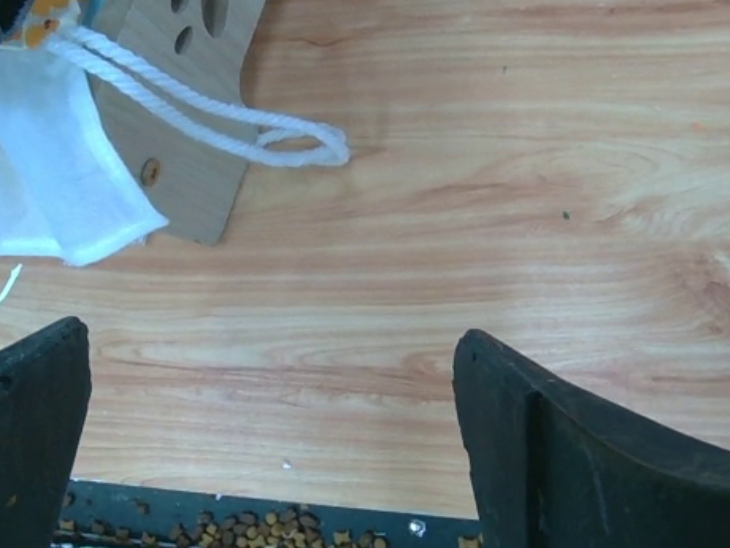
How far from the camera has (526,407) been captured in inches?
3.97

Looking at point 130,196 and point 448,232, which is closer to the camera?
point 130,196

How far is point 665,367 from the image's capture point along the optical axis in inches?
13.29

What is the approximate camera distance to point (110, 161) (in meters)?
0.229

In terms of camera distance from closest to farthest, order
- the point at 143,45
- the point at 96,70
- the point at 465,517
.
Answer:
the point at 96,70, the point at 143,45, the point at 465,517

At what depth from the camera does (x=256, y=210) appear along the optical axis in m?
0.373

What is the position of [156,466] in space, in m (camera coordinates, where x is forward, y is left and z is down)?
(0.373, 0.117, 0.107)

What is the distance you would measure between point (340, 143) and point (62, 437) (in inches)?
9.53

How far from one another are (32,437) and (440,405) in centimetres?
26.1

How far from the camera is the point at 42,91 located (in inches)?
8.94

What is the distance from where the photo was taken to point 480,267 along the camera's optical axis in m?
0.353

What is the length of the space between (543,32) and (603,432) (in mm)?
310

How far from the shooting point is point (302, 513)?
0.378 meters

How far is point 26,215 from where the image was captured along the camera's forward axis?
259 mm

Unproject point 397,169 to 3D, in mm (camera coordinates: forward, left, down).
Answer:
(363, -16, -56)

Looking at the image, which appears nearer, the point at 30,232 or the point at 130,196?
the point at 130,196

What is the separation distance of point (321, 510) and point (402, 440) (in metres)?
0.066

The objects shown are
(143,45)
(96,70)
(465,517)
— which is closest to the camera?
(96,70)

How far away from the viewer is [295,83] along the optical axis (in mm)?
374

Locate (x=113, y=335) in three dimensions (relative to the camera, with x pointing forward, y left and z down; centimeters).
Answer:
(38.2, 14.5, 3.6)

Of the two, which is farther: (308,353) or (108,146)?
(308,353)

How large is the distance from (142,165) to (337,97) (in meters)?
0.141

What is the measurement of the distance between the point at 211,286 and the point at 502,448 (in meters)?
0.283
